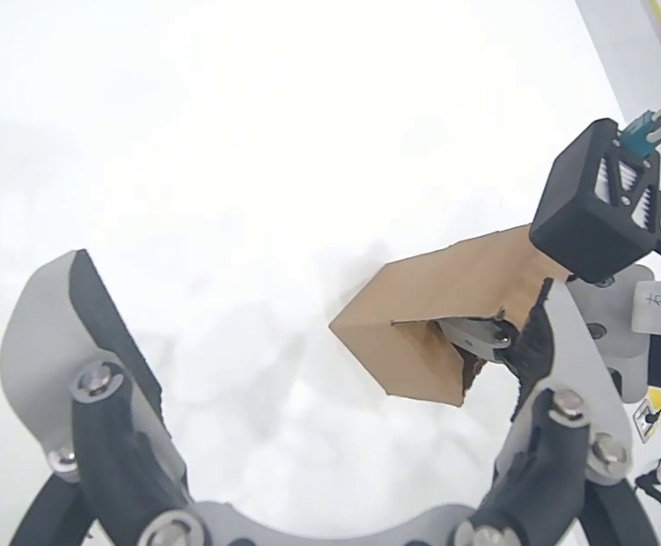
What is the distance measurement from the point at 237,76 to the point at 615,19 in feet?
8.671

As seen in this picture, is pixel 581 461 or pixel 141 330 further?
pixel 141 330

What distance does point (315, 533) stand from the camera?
30.1 cm

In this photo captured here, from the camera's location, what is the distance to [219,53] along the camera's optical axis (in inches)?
12.55

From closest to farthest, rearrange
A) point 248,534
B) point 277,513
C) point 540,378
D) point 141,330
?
point 248,534 < point 540,378 < point 141,330 < point 277,513

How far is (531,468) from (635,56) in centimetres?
286.5

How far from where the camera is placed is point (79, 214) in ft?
0.848

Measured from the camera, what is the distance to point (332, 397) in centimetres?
32.4

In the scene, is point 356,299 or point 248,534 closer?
point 248,534

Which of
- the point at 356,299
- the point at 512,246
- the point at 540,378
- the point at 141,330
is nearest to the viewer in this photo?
the point at 540,378

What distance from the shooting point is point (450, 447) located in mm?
371

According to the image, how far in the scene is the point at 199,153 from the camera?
11.82 inches

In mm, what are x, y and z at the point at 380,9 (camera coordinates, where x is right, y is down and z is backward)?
(50, -262, -407)

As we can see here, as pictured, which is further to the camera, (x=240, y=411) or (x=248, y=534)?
(x=240, y=411)

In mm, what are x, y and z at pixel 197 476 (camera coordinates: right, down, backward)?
(-85, 131, -270)

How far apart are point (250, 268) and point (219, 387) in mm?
85

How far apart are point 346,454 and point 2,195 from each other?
0.288 meters

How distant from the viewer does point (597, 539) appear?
7.4 centimetres

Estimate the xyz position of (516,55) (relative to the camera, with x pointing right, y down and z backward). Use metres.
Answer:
(0.231, -0.270, -0.506)

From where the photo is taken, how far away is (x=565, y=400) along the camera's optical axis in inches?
3.18

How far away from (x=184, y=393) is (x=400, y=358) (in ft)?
0.479

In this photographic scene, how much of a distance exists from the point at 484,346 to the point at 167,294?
202mm

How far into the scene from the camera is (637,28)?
2210 mm
